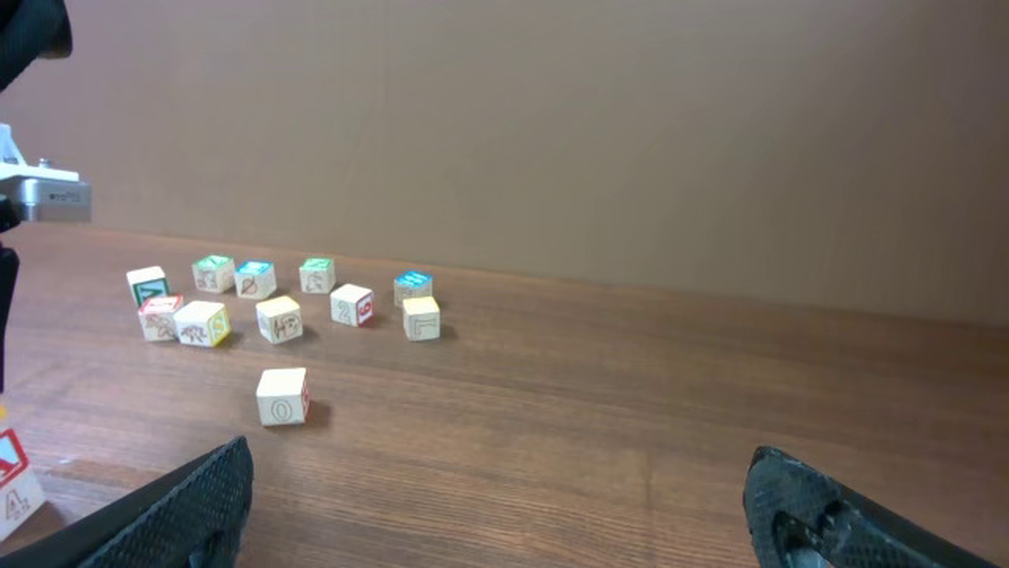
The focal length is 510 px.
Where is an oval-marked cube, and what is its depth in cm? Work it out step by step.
Location: (201, 324)
Edge pixels: (202, 302), (202, 346)
Size in pixels = 346 - 302 = 44 px
Physical size ≈ 4.0 cm
Depth = focal length · physical size / size in pixels = 510 · 4.0 / 44 = 46.4 cm
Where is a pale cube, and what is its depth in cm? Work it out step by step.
Location: (281, 393)
Edge pixels: (281, 370), (284, 424)
Size in pixels = √((284 - 281)² + (424 - 370)²) = 54 px
Physical size ≈ 3.8 cm
Depth = focal length · physical size / size in pixels = 510 · 3.8 / 54 = 35.9 cm
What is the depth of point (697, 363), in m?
0.475
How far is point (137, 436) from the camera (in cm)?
35.3
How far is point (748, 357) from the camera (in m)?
0.489
